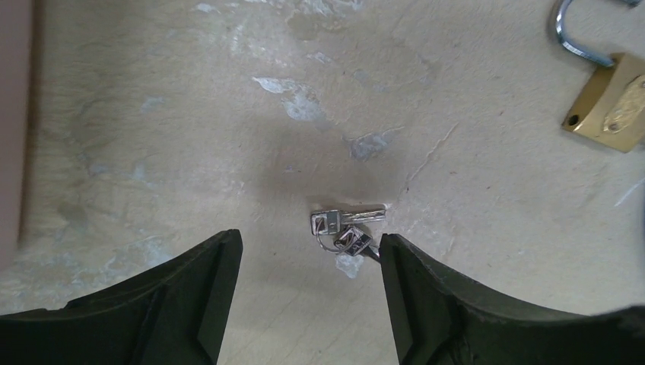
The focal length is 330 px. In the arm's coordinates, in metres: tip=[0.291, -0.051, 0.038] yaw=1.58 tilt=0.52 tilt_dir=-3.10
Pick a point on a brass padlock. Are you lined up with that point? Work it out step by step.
Brass padlock: pixel (605, 117)
Where the gripper would land: (313, 213)
Error right in the image: about 0.133 m
Error up in the image: about 0.055 m
Image right, in the arm's axes = (cos(yaw), sin(yaw)) = (cos(1.58), sin(1.58)) = (-0.009, 1.000)
Image up, in the arm's axes = (-sin(yaw), cos(yaw)) = (-1.000, -0.009)
Move = error right * image right + error up * image up = 0.133 * (-0.009, 1.000) + 0.055 * (-1.000, -0.009) = (-0.056, 0.133) m
New position = tip + move = (0.291, -0.051) + (-0.056, 0.133) = (0.235, 0.082) m
Length of the move = sqrt((-0.056)^2 + 0.133^2) = 0.144 m
Lined up (within 0.02 m)? 0.144 >= 0.02, so no
